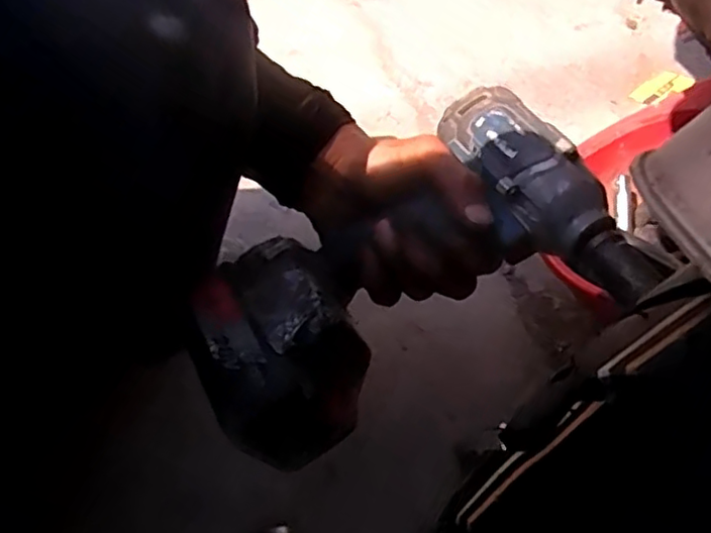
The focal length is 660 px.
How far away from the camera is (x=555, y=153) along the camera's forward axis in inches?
14.08

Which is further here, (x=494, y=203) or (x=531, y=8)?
(x=531, y=8)

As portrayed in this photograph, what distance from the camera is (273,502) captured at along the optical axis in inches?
20.69

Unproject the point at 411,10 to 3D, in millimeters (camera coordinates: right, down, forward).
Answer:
(94, -425, 1090)

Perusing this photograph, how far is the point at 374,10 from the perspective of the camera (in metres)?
1.10

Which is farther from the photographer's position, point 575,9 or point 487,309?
point 575,9

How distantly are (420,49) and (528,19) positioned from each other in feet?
0.62

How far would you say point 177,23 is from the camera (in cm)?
26.0

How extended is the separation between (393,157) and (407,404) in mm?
254

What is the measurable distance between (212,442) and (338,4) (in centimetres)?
81.7

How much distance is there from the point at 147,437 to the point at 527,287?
0.36 meters

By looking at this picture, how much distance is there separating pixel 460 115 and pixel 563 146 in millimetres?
70

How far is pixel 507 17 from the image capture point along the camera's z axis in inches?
40.92

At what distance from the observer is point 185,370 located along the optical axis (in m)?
0.56

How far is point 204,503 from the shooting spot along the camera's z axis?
1.726 ft

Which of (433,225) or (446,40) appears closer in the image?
(433,225)

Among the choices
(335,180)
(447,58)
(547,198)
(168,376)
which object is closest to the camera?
(547,198)

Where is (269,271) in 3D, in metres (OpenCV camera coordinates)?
(-0.048, 0.003, 0.379)

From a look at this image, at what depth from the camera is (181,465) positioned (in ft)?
1.76

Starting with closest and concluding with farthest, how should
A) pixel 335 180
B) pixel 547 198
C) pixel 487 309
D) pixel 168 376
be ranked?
pixel 547 198 < pixel 335 180 < pixel 168 376 < pixel 487 309

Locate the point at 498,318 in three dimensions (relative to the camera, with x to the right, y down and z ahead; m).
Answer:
(0.136, 0.050, 0.620)

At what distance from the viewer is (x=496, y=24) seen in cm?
101.7

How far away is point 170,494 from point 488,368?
278mm
